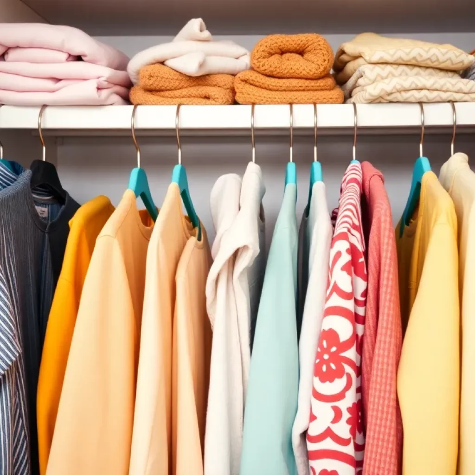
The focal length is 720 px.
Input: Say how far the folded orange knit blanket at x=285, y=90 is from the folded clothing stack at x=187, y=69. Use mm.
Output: roughly 205 mm
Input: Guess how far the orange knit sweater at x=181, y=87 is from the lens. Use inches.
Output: I'd say 59.3 in.
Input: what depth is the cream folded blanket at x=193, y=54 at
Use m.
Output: Somewhere near 1.472 m.
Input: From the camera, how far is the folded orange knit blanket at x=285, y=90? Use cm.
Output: About 147.7 cm.
